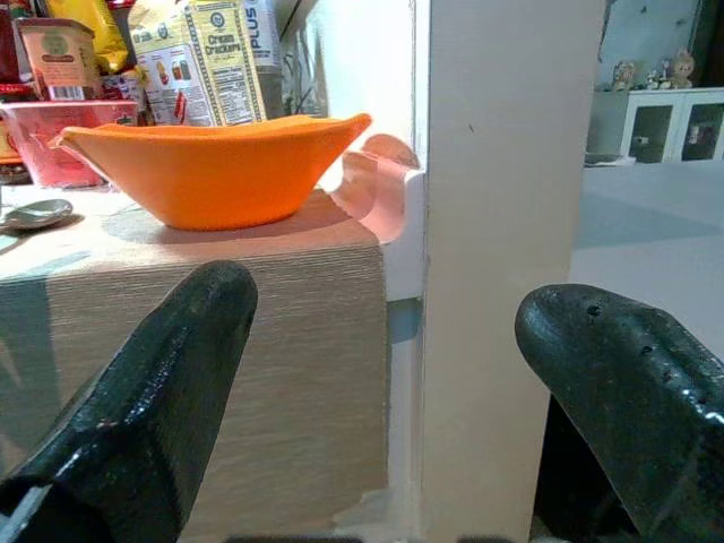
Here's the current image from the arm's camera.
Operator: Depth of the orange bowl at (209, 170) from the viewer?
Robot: 0.240 metres or so.
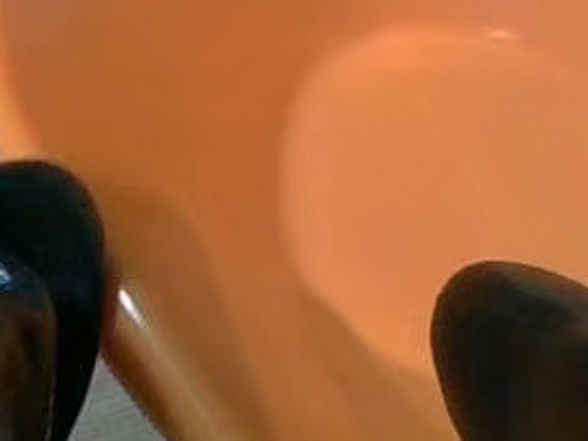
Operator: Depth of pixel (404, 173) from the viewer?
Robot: 0.184 metres or so.
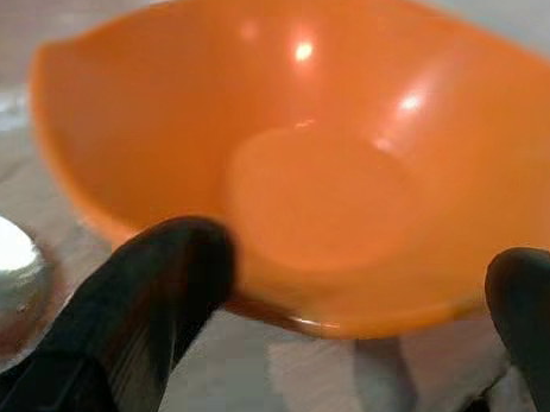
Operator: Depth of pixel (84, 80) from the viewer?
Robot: 0.186 metres or so.
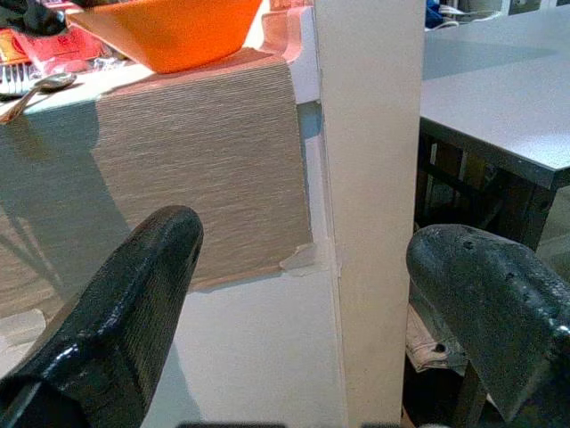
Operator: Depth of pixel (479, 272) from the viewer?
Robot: 0.074 metres or so.
